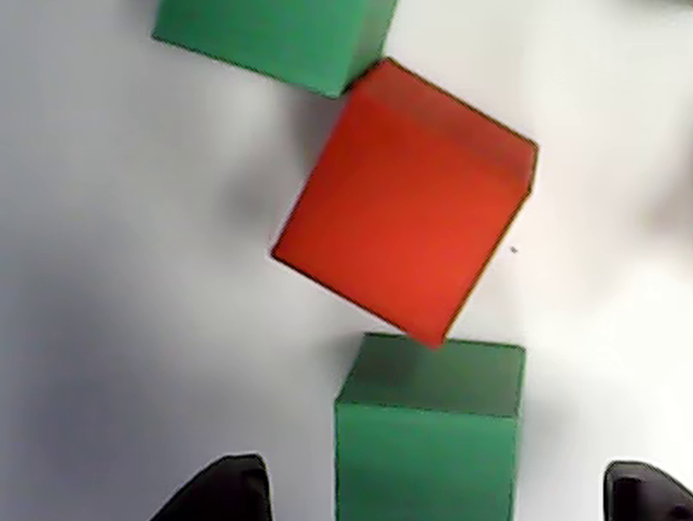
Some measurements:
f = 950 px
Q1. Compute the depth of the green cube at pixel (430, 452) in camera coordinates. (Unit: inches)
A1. 4.0 inches

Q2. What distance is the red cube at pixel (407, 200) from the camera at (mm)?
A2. 94 millimeters

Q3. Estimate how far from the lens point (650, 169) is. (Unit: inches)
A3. 4.3 inches

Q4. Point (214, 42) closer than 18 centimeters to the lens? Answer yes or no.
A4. yes

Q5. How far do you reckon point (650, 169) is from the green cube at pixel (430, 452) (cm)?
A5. 4.3 centimeters

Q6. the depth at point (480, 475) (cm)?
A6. 10.2 centimeters

